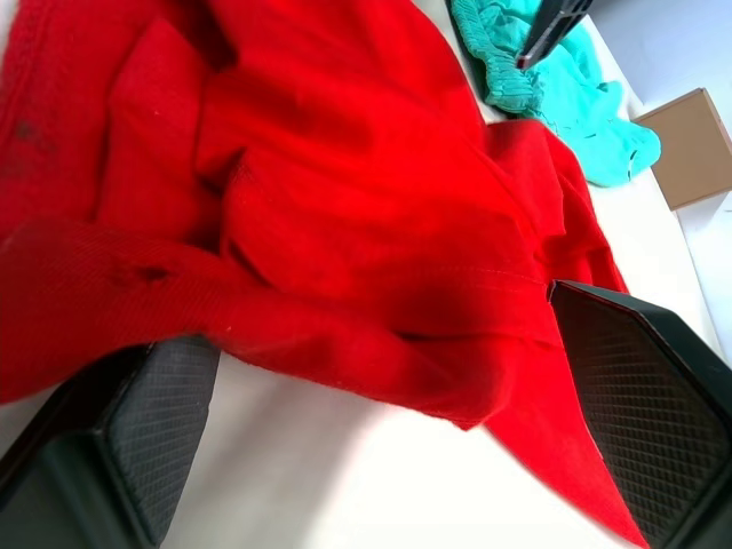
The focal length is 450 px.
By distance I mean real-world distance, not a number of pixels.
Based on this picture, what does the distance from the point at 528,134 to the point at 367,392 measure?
0.184 meters

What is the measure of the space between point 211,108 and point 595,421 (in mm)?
110

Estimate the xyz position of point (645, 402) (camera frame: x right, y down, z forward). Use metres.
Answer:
(0.042, 0.020, 0.067)

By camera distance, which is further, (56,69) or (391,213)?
(391,213)

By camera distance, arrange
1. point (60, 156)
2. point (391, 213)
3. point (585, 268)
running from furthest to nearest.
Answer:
point (585, 268) > point (391, 213) > point (60, 156)

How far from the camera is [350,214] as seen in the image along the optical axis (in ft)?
0.431

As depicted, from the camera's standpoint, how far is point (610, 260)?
0.853 feet

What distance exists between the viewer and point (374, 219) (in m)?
0.136

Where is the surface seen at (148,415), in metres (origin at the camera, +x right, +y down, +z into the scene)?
(-0.030, 0.020, 0.061)

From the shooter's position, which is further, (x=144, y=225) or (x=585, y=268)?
(x=585, y=268)

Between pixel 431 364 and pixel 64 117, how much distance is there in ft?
0.307

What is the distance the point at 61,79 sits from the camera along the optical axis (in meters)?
0.095

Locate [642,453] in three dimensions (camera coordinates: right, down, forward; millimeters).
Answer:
(43, 28, 68)

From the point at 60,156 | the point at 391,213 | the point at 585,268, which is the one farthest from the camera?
the point at 585,268

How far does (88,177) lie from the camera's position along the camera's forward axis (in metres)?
0.090

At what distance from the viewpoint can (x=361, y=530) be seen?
11.0 centimetres

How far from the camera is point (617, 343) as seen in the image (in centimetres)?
7.4

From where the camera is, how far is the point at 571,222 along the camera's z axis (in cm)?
24.8

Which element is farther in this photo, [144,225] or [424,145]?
[424,145]

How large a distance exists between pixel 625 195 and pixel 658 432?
1.516ft

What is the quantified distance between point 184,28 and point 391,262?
8.6 centimetres

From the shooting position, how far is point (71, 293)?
61 millimetres
